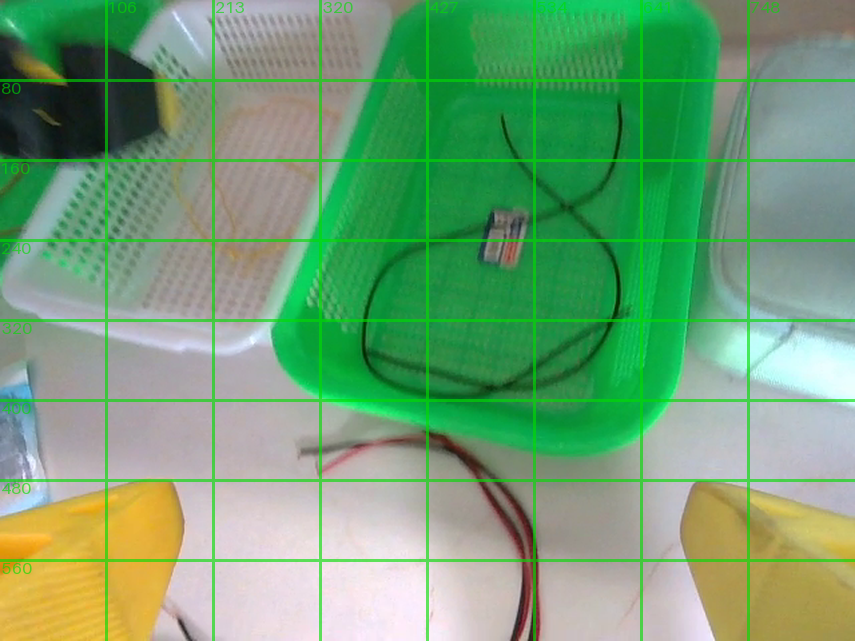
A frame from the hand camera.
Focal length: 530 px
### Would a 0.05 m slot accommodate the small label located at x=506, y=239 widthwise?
yes

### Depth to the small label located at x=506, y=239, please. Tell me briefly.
About 0.454 m from the camera.

